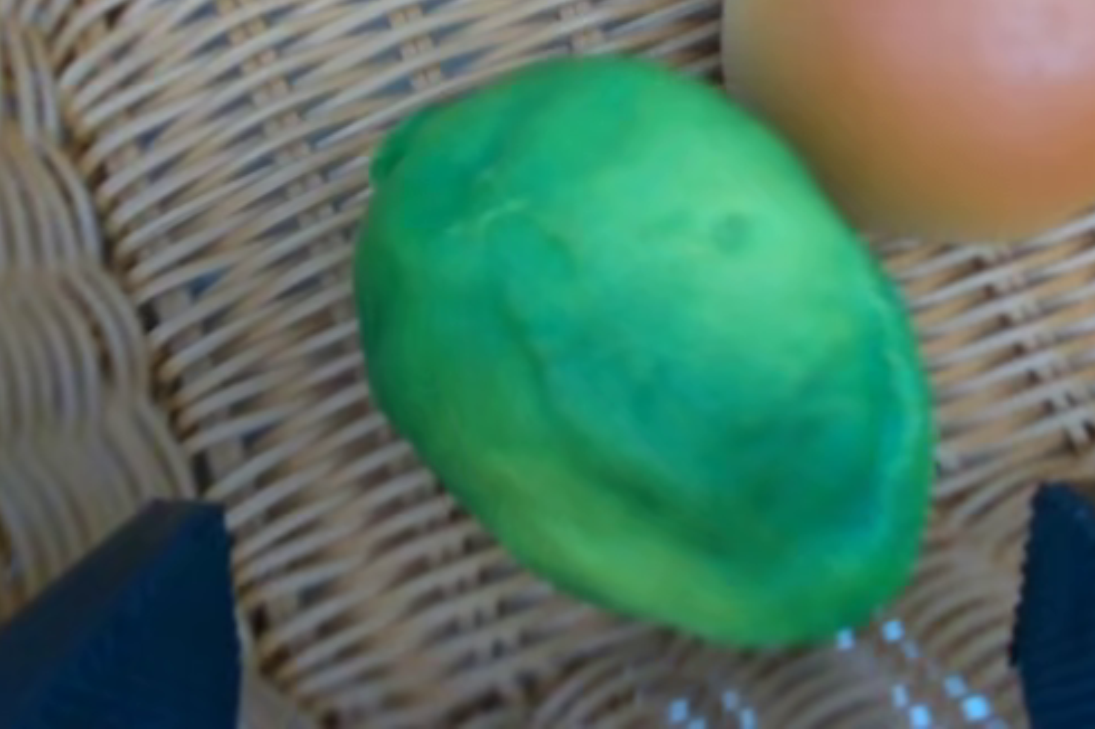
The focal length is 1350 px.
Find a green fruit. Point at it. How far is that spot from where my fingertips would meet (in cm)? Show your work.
Where the fingertips would meet: pixel (632, 532), depth: about 12.4 cm
Green fruit: pixel (642, 349), depth: about 14.3 cm
Forward = object depth - fingertip depth = 14.3 - 12.4 = 1.9 cm
Right of the fingertips: about 0.2 cm
Down from the fingertips: about -1.4 cm
Straight-line distance = sqrt(forward^2 + right^2 + down^2) = sqrt(1.9^2 + 0.2^2 + (-1.4)^2) = 2.4 cm
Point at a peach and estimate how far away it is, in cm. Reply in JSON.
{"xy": [968, 3], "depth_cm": 17.2}
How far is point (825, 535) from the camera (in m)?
0.15
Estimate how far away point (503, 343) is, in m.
0.14
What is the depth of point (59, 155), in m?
0.20
